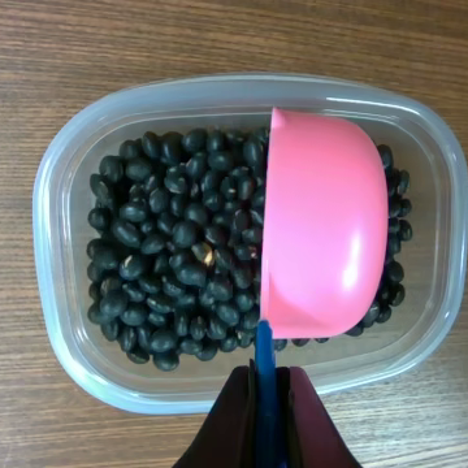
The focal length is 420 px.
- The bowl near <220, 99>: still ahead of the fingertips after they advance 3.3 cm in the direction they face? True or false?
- true
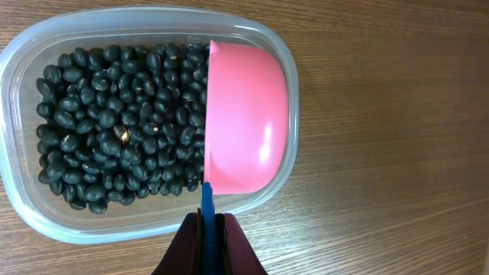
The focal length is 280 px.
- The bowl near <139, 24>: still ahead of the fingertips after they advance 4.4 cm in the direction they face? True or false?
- true
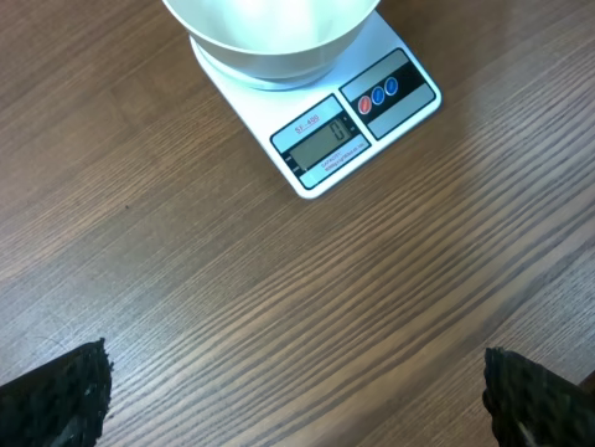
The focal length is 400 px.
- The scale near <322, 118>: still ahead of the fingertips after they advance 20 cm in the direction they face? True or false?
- true
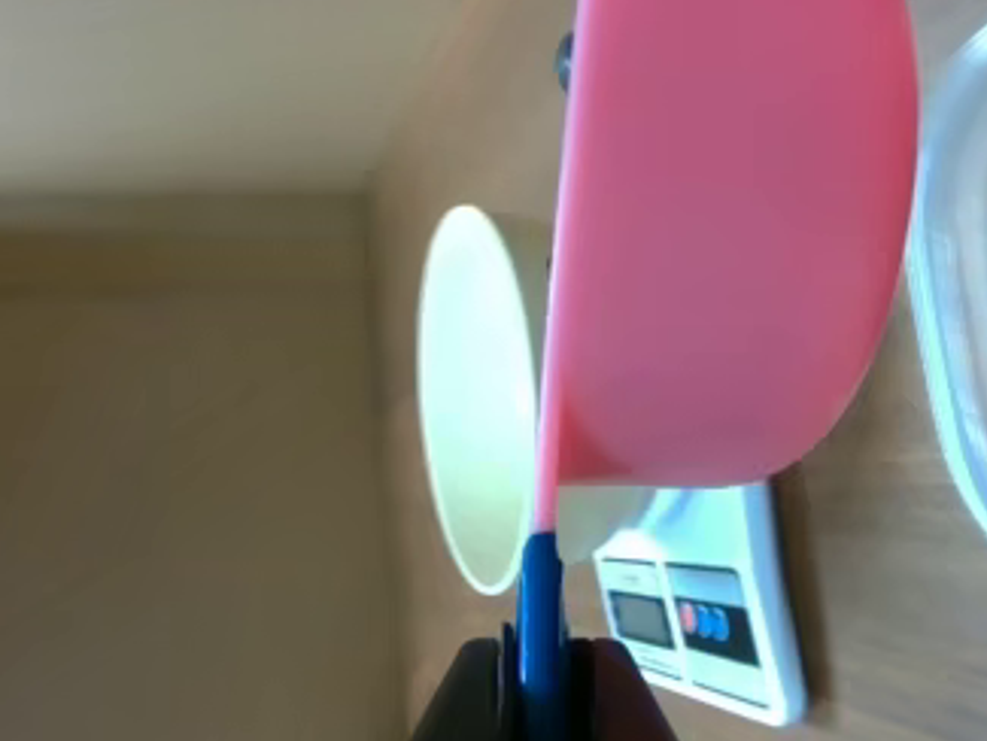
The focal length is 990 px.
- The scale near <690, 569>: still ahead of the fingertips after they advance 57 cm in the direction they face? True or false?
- false
